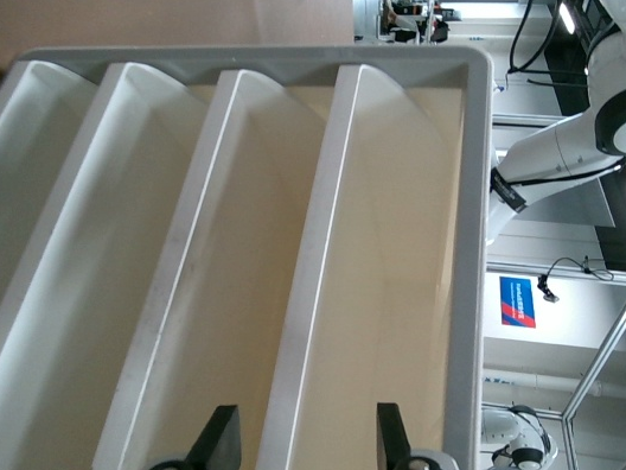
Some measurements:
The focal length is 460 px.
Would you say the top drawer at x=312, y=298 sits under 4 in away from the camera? no
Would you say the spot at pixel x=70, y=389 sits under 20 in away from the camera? yes
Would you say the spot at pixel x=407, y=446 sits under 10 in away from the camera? yes
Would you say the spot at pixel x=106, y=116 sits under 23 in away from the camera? yes
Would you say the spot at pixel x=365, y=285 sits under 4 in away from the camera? no
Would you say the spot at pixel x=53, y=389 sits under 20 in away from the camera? yes
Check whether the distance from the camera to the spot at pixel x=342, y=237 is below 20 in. yes
